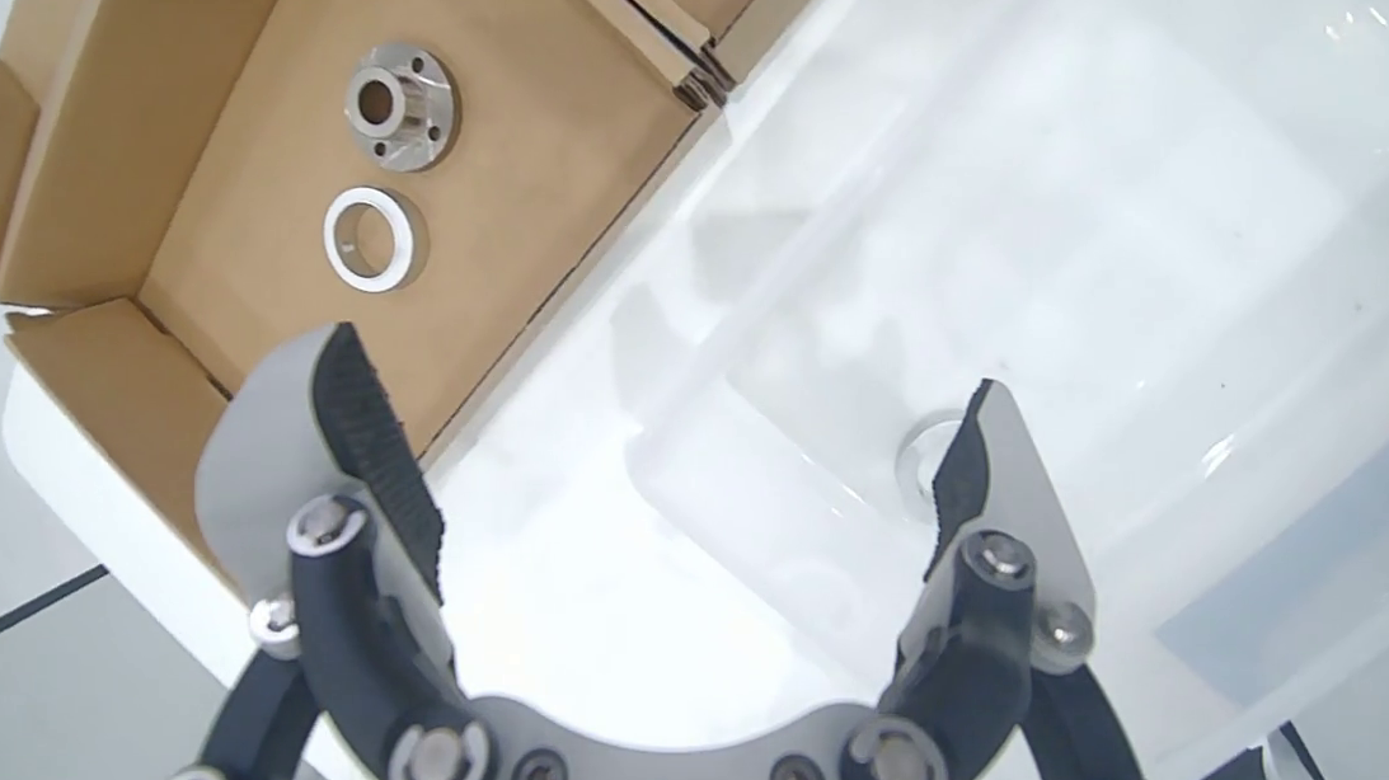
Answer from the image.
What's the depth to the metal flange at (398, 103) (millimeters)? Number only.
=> 253
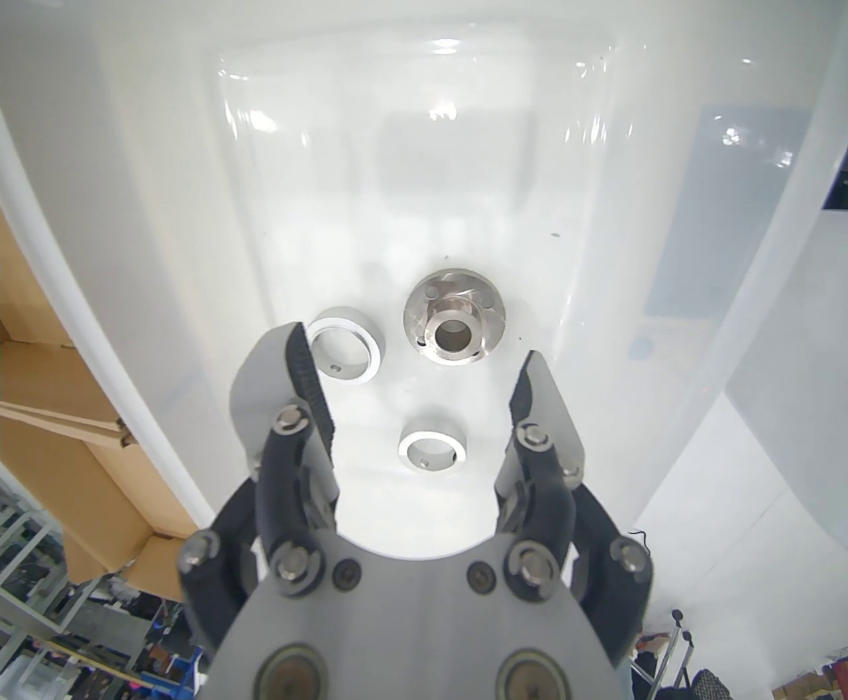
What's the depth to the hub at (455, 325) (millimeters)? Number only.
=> 161
